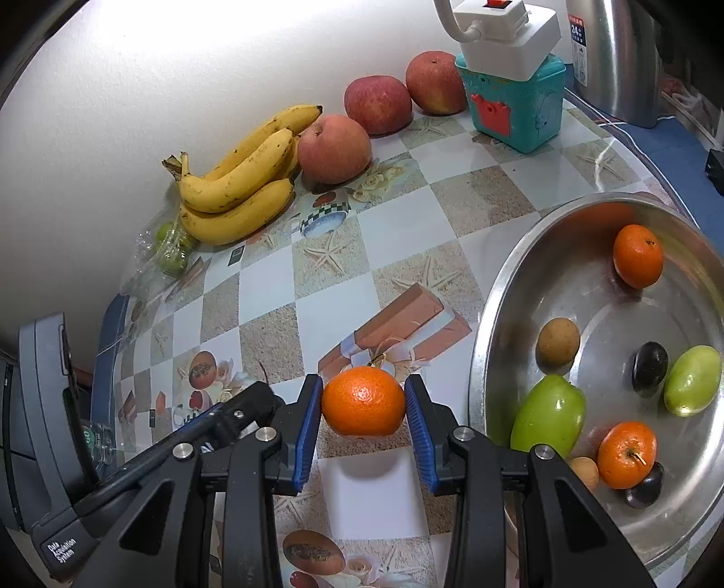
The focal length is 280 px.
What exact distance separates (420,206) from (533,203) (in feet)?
0.30

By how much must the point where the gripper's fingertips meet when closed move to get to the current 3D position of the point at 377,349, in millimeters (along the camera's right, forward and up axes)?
(10, 52, 11)

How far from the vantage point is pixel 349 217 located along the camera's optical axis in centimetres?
23.3

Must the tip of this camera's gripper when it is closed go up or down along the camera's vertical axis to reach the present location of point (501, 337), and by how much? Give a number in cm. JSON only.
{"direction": "up", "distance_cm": 2.3}

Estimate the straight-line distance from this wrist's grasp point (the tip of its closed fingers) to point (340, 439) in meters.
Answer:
0.07

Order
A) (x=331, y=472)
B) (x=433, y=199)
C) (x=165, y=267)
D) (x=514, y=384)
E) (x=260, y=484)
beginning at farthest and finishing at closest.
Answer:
(x=165, y=267) > (x=433, y=199) > (x=331, y=472) > (x=514, y=384) > (x=260, y=484)

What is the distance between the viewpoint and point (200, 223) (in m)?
0.29

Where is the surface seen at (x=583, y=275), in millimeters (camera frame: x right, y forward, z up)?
(144, 135, 23)

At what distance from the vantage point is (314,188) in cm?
27.8

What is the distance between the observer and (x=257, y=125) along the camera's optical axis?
0.973 ft

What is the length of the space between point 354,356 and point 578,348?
0.14 m

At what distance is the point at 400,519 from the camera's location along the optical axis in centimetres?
13.4

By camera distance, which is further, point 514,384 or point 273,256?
point 273,256

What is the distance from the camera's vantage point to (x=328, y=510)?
153mm

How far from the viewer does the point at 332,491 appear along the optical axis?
0.16 m

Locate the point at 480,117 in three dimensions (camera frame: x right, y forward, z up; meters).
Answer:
(0.110, 0.192, 0.178)

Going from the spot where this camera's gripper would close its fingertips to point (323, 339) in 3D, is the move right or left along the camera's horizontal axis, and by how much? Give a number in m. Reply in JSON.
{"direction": "left", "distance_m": 0.028}

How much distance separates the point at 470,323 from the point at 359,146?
0.595 feet

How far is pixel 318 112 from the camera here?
250 millimetres

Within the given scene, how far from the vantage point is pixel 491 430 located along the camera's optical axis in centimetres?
11.2

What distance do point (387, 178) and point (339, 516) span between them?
0.902 ft

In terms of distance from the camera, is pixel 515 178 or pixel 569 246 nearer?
pixel 569 246

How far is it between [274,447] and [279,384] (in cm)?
13.7

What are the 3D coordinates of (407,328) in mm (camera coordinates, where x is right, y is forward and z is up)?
(30, 177, -11)

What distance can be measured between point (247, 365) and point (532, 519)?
0.23 metres

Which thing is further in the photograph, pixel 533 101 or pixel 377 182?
pixel 377 182

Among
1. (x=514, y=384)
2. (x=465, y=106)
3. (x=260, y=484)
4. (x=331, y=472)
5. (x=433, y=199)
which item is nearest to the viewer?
(x=260, y=484)
